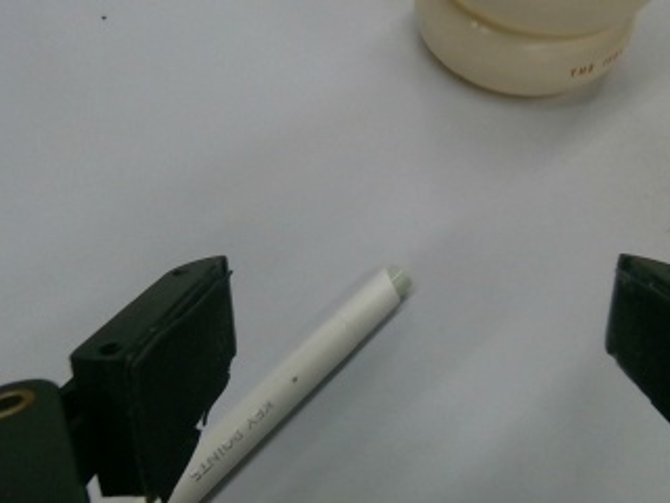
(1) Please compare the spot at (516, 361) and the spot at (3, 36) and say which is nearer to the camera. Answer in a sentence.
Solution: That would be the spot at (516, 361).
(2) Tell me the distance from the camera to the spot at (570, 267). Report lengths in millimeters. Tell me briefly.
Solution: Roughly 166 mm from the viewpoint.
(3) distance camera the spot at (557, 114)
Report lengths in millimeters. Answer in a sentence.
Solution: It's 202 mm away.
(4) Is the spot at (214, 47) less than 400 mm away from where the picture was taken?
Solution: yes
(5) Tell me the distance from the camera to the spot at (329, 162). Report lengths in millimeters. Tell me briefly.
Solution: Roughly 192 mm from the viewpoint.
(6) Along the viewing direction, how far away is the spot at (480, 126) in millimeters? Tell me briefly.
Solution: Approximately 199 mm.
